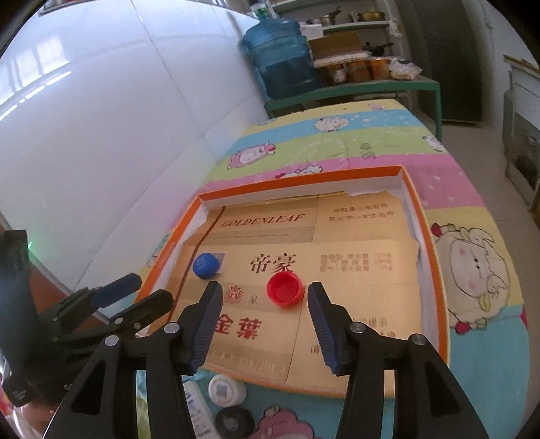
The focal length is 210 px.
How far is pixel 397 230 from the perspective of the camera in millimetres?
187

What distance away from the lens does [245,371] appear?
0.14 meters

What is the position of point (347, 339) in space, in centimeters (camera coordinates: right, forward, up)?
(3.1, 7.0, -4.7)

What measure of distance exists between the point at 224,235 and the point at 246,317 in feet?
0.40

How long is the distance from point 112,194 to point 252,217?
236mm

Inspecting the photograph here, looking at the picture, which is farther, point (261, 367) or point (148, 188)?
point (148, 188)

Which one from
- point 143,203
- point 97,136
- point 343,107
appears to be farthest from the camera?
point 343,107

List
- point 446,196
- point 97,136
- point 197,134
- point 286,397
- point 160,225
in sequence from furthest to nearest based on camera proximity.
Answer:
point 197,134
point 160,225
point 97,136
point 446,196
point 286,397

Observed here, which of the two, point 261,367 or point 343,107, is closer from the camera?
point 261,367

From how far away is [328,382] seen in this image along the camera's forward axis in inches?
4.58

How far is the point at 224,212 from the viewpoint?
323mm

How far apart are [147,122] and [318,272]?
1.322 ft

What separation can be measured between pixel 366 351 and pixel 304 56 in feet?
3.38

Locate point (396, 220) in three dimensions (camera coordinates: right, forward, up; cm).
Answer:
(13.4, 19.7, 0.1)

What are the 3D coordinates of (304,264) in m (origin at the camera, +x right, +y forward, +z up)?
(0.033, 0.198, -0.043)

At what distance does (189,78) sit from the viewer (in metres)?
0.45

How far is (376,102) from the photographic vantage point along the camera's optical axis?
0.51 meters

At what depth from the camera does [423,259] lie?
14.8 centimetres

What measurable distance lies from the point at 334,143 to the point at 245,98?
0.51 metres

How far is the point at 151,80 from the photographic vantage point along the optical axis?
335mm

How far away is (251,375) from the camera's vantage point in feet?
0.45

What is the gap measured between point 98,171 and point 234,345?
0.32 meters

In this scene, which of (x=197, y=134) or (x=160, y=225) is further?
(x=197, y=134)
